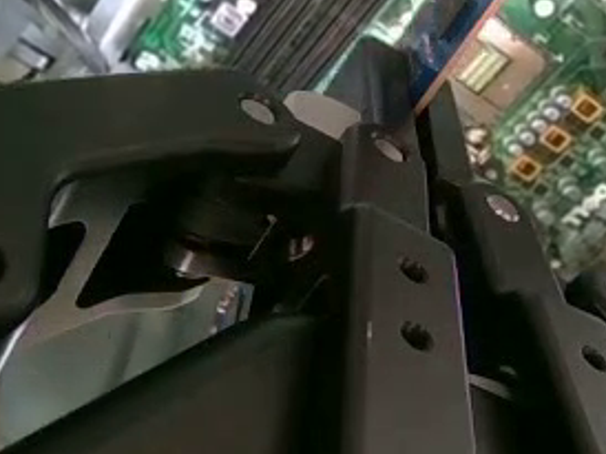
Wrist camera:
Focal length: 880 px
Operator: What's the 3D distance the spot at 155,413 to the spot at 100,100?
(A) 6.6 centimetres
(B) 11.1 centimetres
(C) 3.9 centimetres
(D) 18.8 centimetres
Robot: (C)
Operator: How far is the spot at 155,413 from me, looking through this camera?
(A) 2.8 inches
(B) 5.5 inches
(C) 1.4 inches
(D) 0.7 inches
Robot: (A)
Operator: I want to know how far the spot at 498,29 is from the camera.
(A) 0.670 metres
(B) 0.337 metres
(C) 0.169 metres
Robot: (B)
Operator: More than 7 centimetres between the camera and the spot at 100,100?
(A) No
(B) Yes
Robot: (B)
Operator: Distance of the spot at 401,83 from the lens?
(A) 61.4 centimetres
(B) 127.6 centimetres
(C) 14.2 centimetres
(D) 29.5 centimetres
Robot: (C)
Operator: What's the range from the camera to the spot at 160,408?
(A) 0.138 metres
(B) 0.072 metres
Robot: (B)
